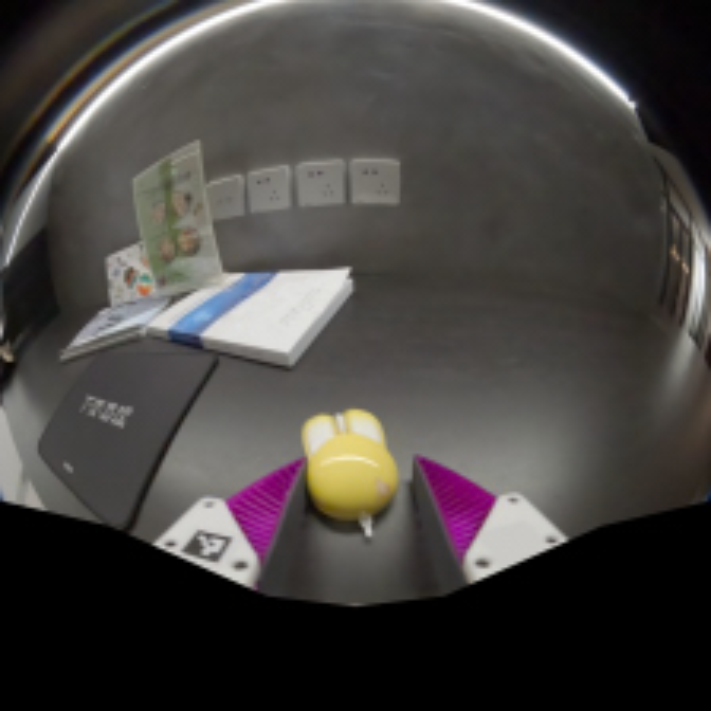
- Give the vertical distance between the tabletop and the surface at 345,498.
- 3.5 cm.
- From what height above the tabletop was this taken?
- 18.9 cm.
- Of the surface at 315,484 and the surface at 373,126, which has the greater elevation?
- The surface at 373,126.
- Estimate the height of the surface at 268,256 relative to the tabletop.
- 4.7 cm.
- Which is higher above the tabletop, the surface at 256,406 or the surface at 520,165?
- The surface at 520,165.
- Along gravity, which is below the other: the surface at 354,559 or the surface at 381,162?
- The surface at 354,559.
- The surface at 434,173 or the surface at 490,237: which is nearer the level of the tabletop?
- The surface at 490,237.
